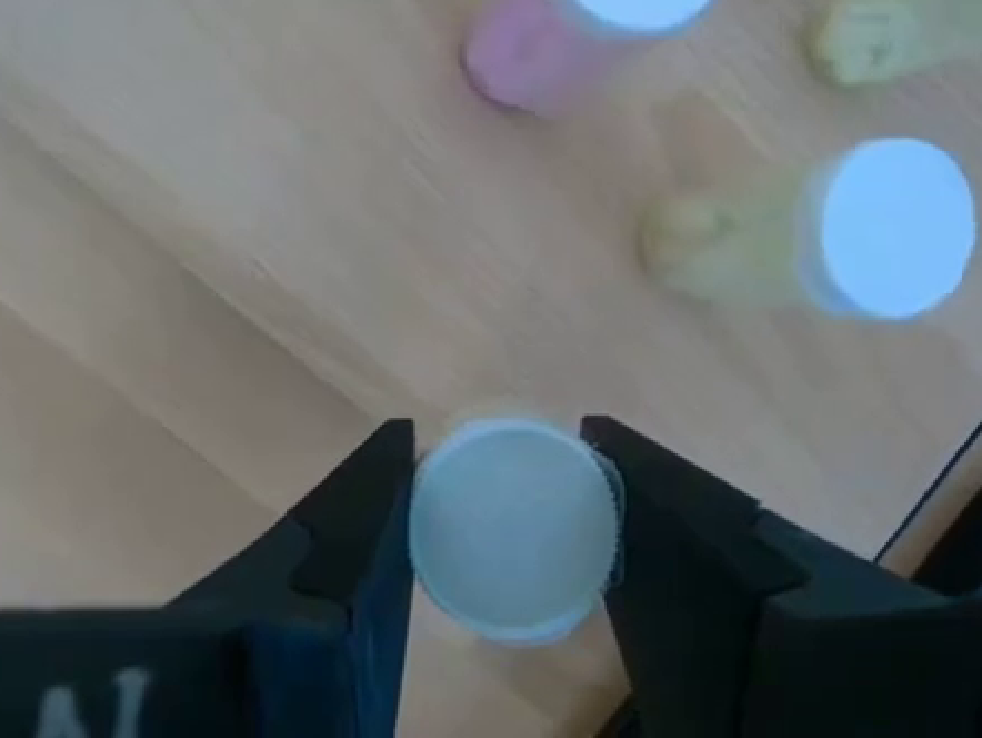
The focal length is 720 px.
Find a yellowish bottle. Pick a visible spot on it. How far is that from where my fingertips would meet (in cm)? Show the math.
Where the fingertips would meet: pixel (495, 458), depth ≈ 10.9 cm
Yellowish bottle: pixel (840, 236), depth ≈ 10.4 cm
Forward = object depth − fingertip depth = 10.4 − 10.9 = -0.5 cm
Right of the fingertips ≈ 5.0 cm
Down from the fingertips ≈ -3.3 cm
Total distance = √(forward² + right² + down²) = √((-0.5)² + 5.0² + (-3.3)²) = 6.0 cm
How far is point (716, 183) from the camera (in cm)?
16.3
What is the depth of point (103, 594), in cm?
19.7
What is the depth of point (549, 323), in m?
0.162
